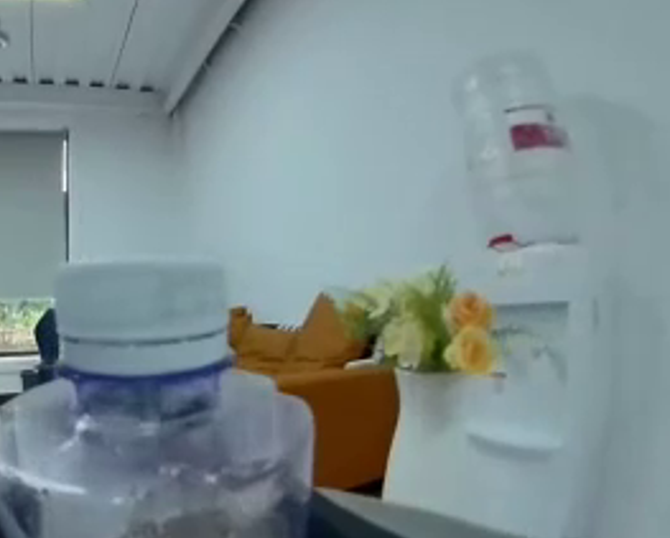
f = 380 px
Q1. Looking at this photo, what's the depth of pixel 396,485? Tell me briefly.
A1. Close to 0.42 metres.

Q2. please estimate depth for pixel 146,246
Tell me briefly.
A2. 3.27 metres.

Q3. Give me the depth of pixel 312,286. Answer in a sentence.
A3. It's about 2.03 metres away.

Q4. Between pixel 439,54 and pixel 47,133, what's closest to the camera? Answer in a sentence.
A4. Pixel 439,54 sits closer.

